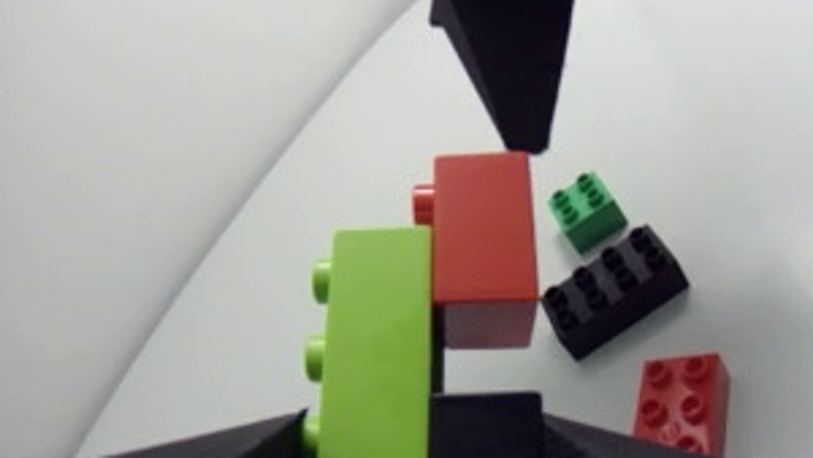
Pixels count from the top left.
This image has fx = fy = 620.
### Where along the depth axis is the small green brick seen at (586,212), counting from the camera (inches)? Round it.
It's roughly 12 in from the lens.

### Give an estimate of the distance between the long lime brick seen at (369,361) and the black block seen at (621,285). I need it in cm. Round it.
About 18 cm.

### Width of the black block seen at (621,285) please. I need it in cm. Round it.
I'd put it at 3 cm.

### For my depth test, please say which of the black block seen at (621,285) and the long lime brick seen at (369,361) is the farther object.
The black block is the farther one.

